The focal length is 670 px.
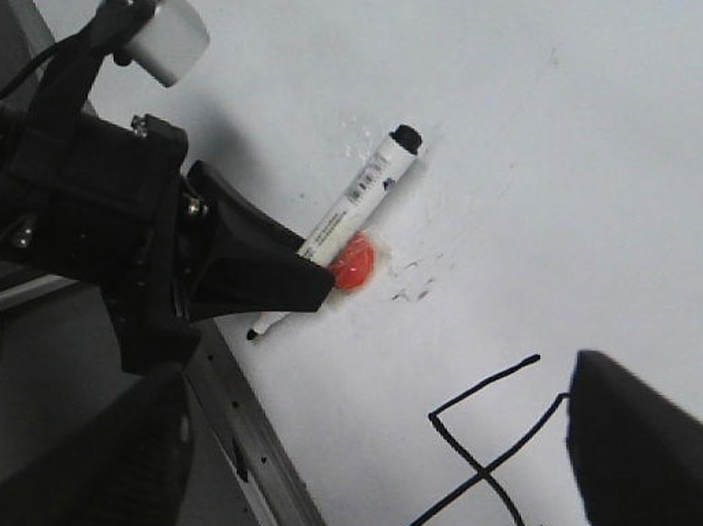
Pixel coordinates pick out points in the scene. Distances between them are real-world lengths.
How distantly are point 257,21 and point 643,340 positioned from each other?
27.5cm

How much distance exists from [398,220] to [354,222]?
0.068 feet

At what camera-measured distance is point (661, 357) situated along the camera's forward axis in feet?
0.814

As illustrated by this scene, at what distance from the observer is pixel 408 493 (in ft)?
0.961

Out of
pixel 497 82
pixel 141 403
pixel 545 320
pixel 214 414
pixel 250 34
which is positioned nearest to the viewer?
pixel 141 403

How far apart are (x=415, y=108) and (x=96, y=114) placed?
24.0 centimetres

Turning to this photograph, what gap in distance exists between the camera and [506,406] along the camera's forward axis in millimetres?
276

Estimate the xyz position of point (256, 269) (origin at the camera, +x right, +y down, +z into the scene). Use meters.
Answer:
(-0.040, 0.003, 0.287)

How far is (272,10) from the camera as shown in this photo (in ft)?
1.261

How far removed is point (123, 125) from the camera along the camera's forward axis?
435 mm

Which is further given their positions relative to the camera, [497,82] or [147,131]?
[497,82]

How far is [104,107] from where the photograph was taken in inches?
17.67

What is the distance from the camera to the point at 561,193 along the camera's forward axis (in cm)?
27.7

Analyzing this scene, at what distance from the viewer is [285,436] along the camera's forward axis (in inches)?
13.06

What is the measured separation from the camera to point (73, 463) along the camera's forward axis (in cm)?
8.3

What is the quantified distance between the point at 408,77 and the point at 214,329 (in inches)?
6.63

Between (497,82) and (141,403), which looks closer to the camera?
(141,403)

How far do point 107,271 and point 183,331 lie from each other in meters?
0.046

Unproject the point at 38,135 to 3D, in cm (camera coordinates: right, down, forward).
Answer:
(-10.4, -4.3, 22.9)

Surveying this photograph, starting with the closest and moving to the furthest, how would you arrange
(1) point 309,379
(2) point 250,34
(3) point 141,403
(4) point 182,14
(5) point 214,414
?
(3) point 141,403
(4) point 182,14
(1) point 309,379
(5) point 214,414
(2) point 250,34

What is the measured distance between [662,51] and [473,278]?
0.397 ft

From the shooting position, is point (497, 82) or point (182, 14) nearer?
point (182, 14)

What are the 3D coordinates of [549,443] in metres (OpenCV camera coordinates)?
(0.078, 0.071, 0.265)
